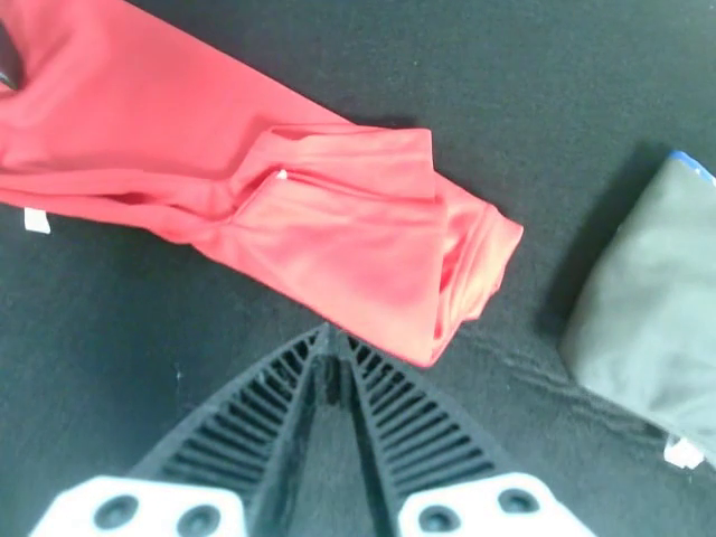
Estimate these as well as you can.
Depth to the spot at x=455, y=207, please. Tell me briefly.
The camera is 30.2 cm from the spot at x=455, y=207.

What is the depth value of the red shirt seen at x=337, y=224? Tell me briefly.
The depth is 29.7 cm.

Depth reading at the spot at x=643, y=99? Tell me briefly.
I'd say 33.8 cm.

What's the camera's distance to the spot at x=439, y=370? Tell me briefly.
Depth: 31.4 cm.

Are the camera and the spot at x=128, y=405 separated by more than 50 cm? Return a boolean.
false

